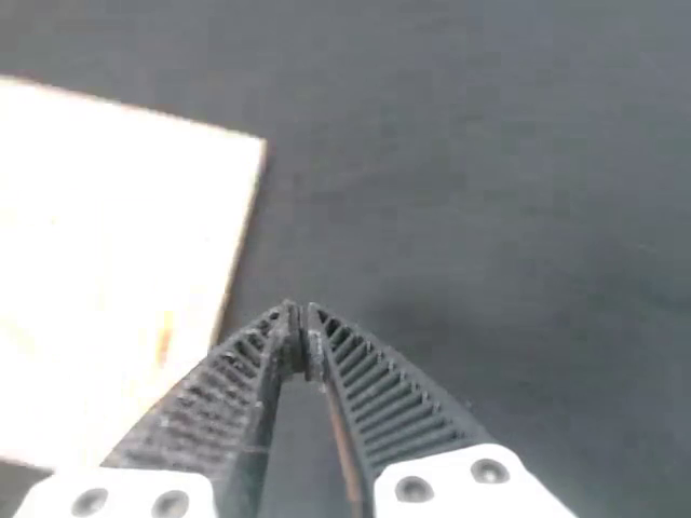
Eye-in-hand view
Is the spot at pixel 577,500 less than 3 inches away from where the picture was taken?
nope
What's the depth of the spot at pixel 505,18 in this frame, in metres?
Maybe 0.219 metres.
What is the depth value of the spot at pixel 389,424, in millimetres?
Approximately 89 millimetres.
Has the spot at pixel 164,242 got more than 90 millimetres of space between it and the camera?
yep
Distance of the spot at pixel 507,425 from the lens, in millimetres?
Its depth is about 169 millimetres.
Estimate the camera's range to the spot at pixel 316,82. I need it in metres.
Approximately 0.201 metres.
